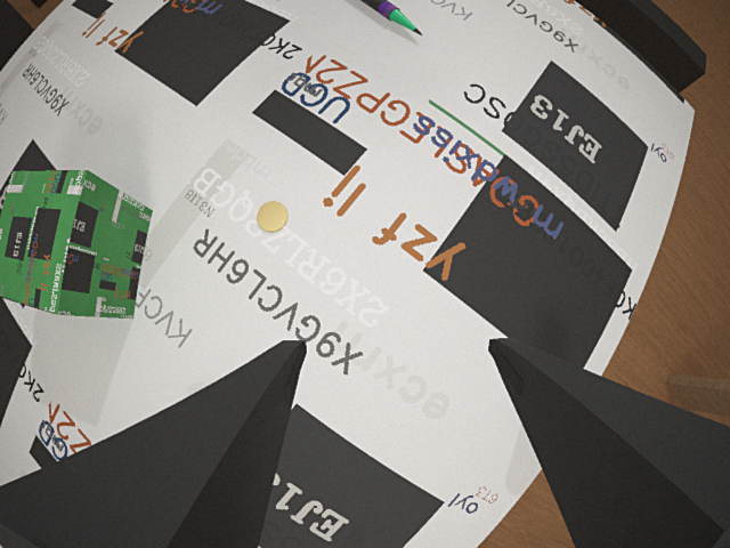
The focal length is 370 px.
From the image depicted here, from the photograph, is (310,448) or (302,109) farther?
(302,109)

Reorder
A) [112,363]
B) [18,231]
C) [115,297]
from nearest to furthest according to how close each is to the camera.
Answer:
[18,231]
[115,297]
[112,363]

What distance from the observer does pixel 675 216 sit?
1.074 metres

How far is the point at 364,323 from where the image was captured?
0.243m

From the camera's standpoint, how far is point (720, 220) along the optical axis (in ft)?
3.582

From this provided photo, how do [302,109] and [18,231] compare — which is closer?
[18,231]

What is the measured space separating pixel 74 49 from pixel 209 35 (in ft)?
0.609

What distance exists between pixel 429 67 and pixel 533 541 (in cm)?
132.9

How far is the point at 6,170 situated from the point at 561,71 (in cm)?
57.8

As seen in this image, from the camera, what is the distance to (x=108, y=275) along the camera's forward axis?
0.655 feet

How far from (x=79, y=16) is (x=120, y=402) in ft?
1.475

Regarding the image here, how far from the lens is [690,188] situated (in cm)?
109.8

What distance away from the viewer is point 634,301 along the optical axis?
255mm

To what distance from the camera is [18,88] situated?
25.9 centimetres

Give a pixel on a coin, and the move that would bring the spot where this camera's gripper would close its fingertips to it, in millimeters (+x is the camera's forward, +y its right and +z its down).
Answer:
(272,216), offset (131, -76, -64)

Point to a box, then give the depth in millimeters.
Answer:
(71, 244), 159 millimeters

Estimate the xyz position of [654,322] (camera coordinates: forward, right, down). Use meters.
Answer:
(1.013, 1.026, 0.172)

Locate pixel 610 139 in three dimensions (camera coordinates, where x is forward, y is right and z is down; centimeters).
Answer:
(27.4, 23.0, -12.5)

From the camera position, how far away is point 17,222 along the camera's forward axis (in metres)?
0.156
